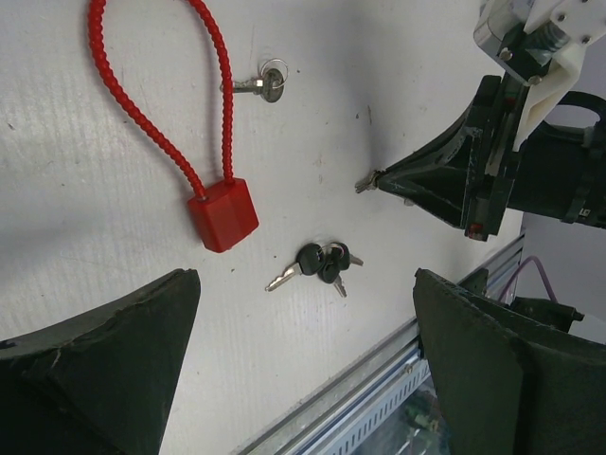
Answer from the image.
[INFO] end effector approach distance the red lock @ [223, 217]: 5.1 centimetres
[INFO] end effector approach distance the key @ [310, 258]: 8.0 centimetres
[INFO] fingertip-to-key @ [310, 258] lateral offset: 0.4 centimetres right
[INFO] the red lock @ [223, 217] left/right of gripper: Left
